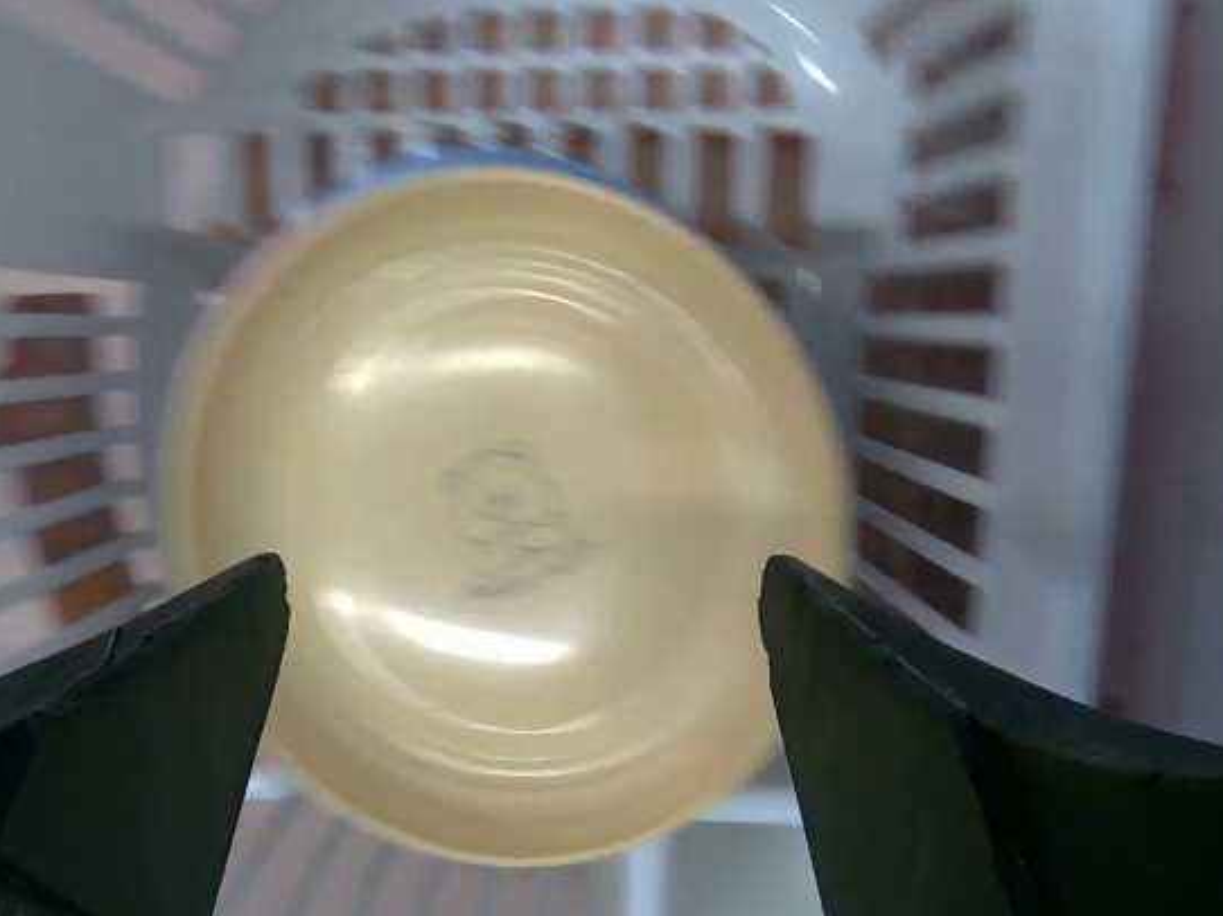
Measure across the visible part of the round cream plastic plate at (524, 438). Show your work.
Real span ≈ 20.6 cm
Edges: (345, 208), (684, 820)
Span in the image = √((684 - 345)² + (820 - 208)²) = 700 px
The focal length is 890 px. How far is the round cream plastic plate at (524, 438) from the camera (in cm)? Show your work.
Distance = focal length · real span / span in the image = 890 · 20.6 / 700 = 26.2 cm
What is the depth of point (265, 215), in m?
0.335
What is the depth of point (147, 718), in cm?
9.9
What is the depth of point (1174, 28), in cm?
21.2
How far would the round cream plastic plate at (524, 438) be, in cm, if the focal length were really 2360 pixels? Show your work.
Distance = focal length · real span / span in the image = 2360 · 20.6 / 700 = 69.5 cm
